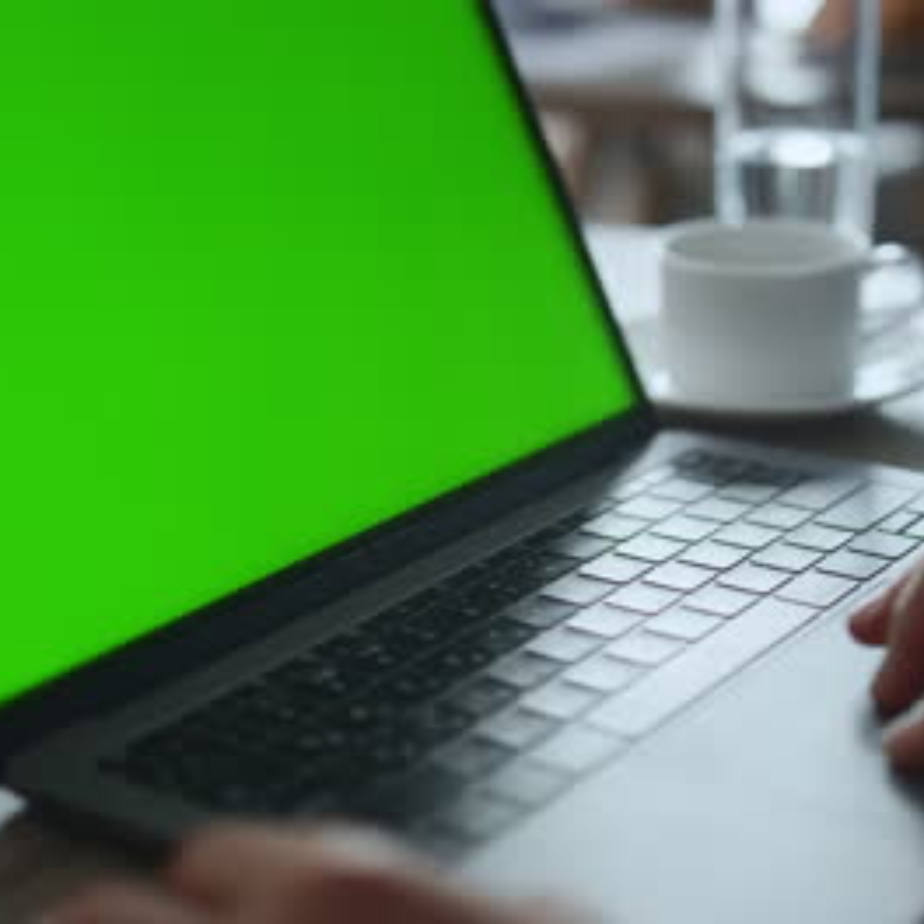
The white saucer at pixel [869, 383] sits 1.056 m from the camera.
Of the keyboard key at pixel [698, 670] and the white coffee cup at pixel [775, 309], the camera is farther from the white coffee cup.
The straight-line distance between the white saucer at pixel [869, 383] and the laptop keyboard at pixel [544, 656] is 0.309 m.
From where the picture was taken, pixel [281, 337] is about 0.851 m away.
